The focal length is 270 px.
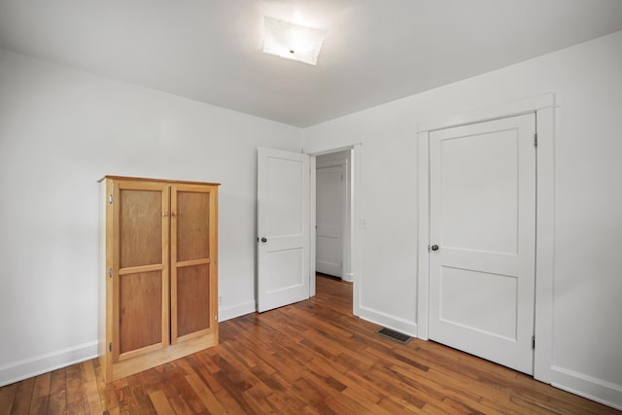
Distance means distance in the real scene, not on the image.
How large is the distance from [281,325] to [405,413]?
1.60 metres

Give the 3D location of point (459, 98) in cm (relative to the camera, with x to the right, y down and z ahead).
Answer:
(135, -99, 250)

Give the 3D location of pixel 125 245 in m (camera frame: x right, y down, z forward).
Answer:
(-1.44, 0.29, 2.13)

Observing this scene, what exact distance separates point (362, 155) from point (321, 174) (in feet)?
7.52

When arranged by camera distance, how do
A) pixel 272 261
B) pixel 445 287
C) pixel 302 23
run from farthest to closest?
pixel 272 261, pixel 445 287, pixel 302 23

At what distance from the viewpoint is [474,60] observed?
215 cm

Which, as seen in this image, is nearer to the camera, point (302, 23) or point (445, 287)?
point (302, 23)

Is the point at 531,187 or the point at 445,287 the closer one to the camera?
the point at 531,187

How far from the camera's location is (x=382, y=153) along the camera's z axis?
3057 millimetres

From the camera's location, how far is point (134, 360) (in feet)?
7.11

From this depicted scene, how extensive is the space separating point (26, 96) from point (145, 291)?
5.83 ft

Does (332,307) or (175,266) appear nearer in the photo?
(175,266)

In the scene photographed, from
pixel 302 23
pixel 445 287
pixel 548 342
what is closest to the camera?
pixel 302 23

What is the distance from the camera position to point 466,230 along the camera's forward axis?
2.47 meters

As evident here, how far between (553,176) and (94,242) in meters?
3.75

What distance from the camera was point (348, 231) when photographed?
201 inches

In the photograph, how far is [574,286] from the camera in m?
1.94

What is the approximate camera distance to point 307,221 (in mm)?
3900

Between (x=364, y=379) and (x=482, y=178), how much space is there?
193 centimetres

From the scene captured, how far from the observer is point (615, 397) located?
1.78m

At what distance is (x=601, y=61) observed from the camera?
1869 millimetres

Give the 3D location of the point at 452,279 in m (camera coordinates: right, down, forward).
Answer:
(1.32, 0.67, 2.56)

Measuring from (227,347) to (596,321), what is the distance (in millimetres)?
2870
